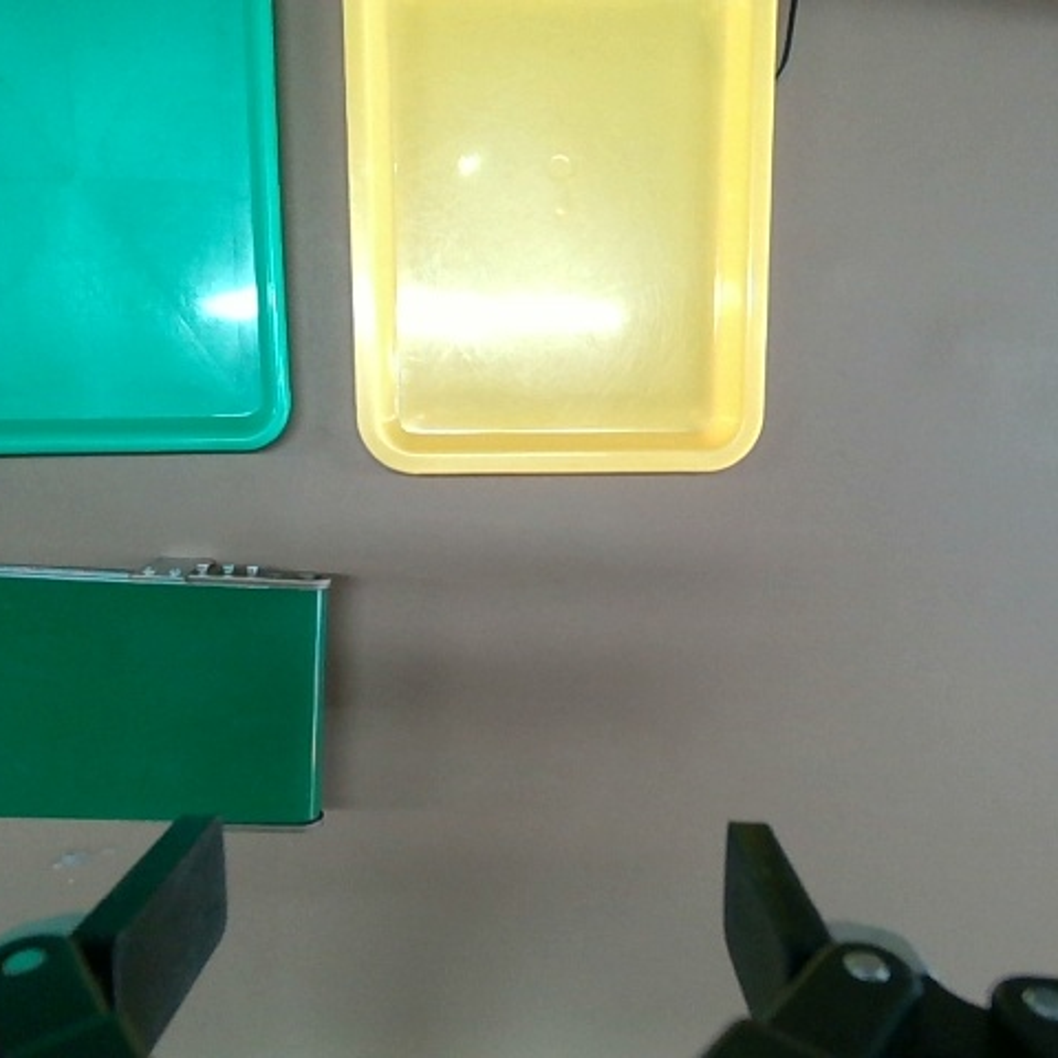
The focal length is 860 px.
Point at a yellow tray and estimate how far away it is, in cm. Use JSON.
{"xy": [565, 155], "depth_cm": 54.9}
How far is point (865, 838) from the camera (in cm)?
64.2
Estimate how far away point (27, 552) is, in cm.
55.5
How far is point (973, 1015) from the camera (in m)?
0.10
